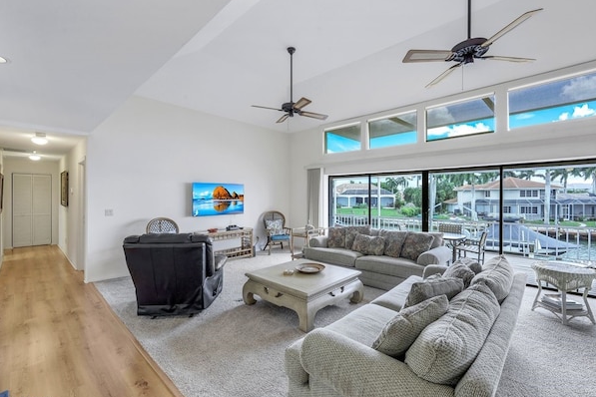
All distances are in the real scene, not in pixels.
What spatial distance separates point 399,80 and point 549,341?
3.97 meters

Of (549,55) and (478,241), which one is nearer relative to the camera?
(549,55)

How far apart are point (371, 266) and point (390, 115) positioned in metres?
3.38

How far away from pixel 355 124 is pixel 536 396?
5.53 metres

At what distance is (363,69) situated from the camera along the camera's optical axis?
4299 mm

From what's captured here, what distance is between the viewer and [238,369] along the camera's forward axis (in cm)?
212

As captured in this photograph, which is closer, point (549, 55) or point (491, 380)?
point (491, 380)

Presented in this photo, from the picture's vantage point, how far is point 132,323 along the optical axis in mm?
2892

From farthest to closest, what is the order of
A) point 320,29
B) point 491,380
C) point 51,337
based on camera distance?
point 320,29 → point 51,337 → point 491,380

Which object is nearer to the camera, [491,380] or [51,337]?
[491,380]

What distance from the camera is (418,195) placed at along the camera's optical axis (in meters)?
5.46

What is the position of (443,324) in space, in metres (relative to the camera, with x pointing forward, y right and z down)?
(1.30, 0.72, 0.62)

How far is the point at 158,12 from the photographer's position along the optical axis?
1459 millimetres

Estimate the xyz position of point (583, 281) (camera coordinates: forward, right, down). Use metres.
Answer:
(2.74, 2.97, 0.87)

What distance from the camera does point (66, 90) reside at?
2565 mm

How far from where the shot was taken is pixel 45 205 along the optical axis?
738 cm

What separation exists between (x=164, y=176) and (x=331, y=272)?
12.1 ft

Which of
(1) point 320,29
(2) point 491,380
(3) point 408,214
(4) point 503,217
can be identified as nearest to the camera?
(2) point 491,380

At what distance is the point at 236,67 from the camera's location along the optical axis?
14.3ft

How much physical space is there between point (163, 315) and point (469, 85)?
18.6 ft

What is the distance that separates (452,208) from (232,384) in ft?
15.5

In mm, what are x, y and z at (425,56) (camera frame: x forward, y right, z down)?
(2709, 1290, -1430)

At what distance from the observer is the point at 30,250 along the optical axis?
660 centimetres
